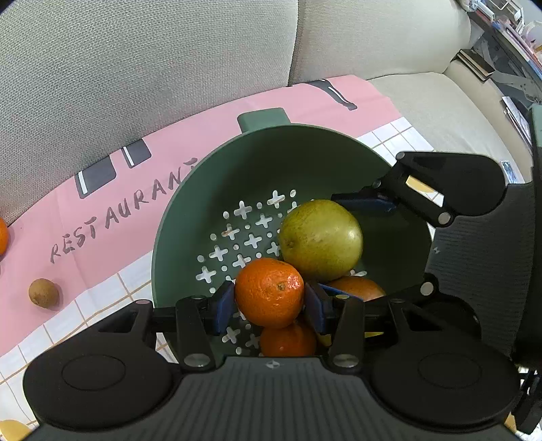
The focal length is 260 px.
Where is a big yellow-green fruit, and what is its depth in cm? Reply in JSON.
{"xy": [320, 237], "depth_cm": 17.5}
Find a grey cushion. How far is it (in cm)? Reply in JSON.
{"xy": [93, 75], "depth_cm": 14.9}
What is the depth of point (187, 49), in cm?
19.3
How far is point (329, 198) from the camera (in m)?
0.225
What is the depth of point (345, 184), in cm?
20.9
